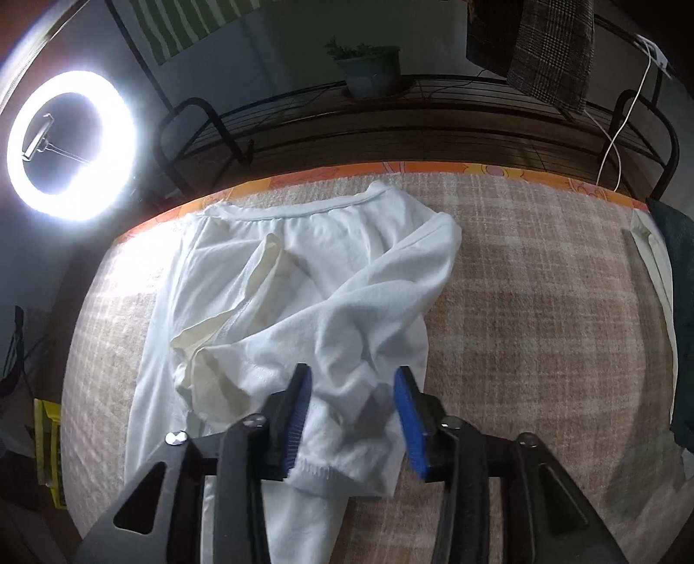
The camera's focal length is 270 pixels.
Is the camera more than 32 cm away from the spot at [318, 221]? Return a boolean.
False

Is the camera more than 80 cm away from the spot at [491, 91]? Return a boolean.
False

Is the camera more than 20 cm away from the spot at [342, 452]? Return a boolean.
False

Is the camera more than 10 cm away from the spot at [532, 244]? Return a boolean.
True

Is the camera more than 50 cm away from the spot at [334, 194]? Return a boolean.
False

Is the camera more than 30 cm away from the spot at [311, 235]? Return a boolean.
False

